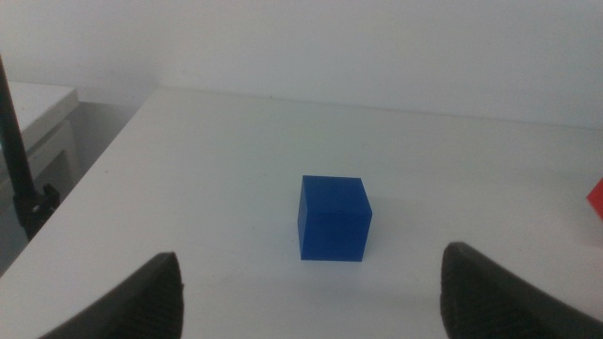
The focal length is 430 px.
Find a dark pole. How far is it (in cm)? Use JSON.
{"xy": [19, 161], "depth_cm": 43.5}
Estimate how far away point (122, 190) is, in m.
0.408
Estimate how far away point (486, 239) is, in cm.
38.8
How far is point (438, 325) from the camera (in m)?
0.301
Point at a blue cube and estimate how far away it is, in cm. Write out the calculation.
Location: (334, 218)
Opposite edges: (333, 260), (336, 177)
Apparent size = √((336 − 333)² + (260 − 177)²) = 83 px
Actual size ≈ 6.7 cm
Distance from the camera = focal length × actual size ÷ apparent size = 430 × 6.7 ÷ 83 = 34.7 cm
